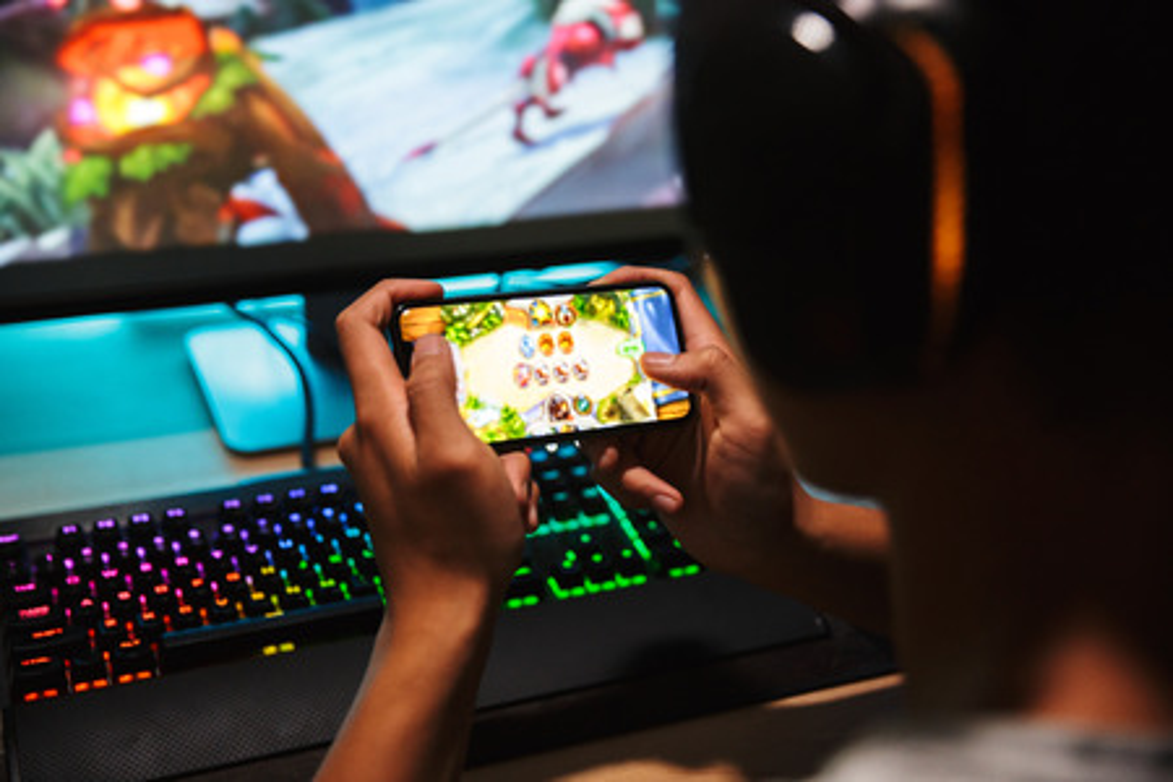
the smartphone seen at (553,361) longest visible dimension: 14.3 centimeters
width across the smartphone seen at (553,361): 7.3 centimeters
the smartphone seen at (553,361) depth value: 82.8 centimeters
